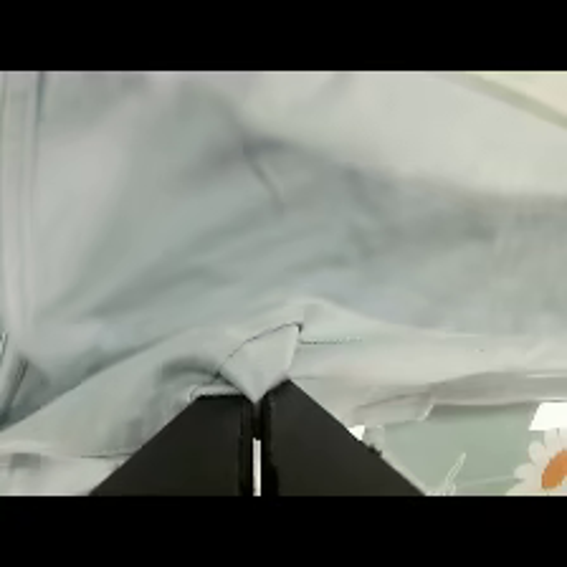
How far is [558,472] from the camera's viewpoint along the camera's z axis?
0.494 metres

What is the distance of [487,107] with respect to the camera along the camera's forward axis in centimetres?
31.0

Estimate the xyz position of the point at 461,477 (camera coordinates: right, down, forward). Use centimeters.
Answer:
(14.1, 13.1, 43.2)

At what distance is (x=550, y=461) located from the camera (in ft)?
1.582

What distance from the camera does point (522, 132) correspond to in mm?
328

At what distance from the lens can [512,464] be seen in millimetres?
457

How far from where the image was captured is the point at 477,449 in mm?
430

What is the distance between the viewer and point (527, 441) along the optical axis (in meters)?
0.456

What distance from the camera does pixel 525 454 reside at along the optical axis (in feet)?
1.511

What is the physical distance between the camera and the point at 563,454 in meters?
0.486
